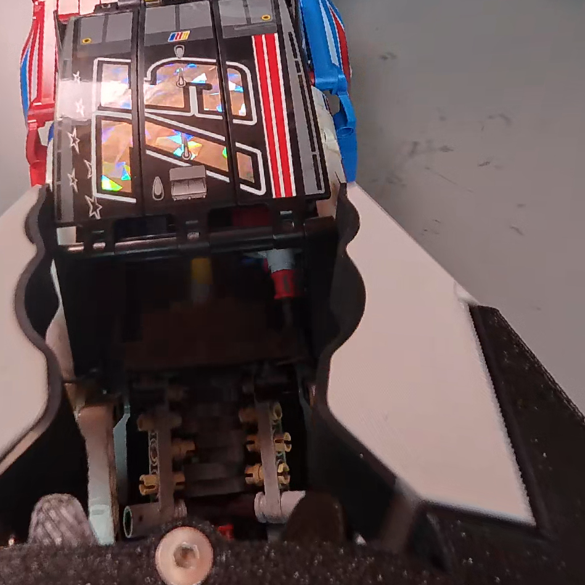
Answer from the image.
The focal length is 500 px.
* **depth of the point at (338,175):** 14.3 centimetres
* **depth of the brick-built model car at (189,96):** 13.3 centimetres
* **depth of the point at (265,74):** 13.8 centimetres
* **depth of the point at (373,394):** 8.0 centimetres
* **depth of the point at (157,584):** 5.2 centimetres
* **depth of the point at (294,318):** 14.7 centimetres
